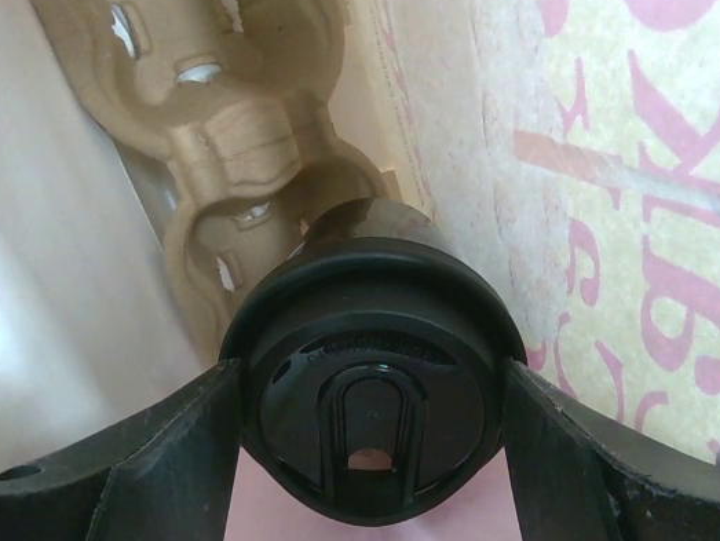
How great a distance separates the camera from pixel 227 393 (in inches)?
4.68

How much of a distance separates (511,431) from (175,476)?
0.238 ft

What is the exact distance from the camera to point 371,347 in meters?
0.132

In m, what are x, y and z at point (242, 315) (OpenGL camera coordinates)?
(-0.031, -0.012, -0.142)

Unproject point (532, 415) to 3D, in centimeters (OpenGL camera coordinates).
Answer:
(3.5, -2.9, -10.7)

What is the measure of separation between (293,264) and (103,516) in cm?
8.3

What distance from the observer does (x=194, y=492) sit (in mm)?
96

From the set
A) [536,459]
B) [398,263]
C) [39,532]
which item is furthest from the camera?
[398,263]

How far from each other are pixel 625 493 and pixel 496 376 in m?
0.073

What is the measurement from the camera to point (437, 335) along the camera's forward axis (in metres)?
0.129

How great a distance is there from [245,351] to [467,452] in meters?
0.066

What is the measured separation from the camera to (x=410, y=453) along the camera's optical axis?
0.478ft

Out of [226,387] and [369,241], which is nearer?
[226,387]

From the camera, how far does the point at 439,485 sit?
150 millimetres

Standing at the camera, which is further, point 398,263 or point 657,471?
point 398,263

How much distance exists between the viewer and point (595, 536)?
74 mm

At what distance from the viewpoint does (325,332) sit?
0.427 ft

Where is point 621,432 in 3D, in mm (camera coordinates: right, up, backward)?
(44, -27, -88)

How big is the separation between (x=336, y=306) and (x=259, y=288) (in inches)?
0.91

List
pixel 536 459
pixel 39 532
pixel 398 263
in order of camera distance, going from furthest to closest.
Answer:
pixel 398 263 → pixel 536 459 → pixel 39 532

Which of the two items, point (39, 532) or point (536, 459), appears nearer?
point (39, 532)

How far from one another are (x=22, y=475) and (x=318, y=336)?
7.1 centimetres

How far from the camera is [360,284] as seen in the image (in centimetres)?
13.6
